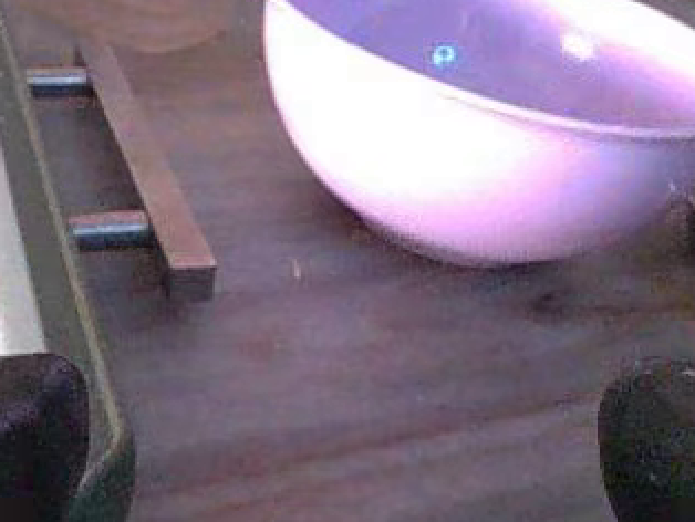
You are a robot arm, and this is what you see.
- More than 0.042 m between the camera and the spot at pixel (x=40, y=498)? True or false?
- True
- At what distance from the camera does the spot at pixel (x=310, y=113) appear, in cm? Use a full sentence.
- The distance between the lens and the spot at pixel (x=310, y=113) is 23 cm.
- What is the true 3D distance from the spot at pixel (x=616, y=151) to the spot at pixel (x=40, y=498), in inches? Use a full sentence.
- In the real scene, the spot at pixel (x=616, y=151) and the spot at pixel (x=40, y=498) are separated by 6 in, point to point.
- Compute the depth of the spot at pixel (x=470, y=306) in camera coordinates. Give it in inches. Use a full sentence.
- The camera sees the spot at pixel (x=470, y=306) at a depth of 10 in.
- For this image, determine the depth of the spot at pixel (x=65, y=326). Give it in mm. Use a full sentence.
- The range from the camera to the spot at pixel (x=65, y=326) is 172 mm.
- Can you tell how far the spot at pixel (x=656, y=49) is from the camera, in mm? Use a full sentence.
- From where the picture was taken, the spot at pixel (x=656, y=49) is about 300 mm away.
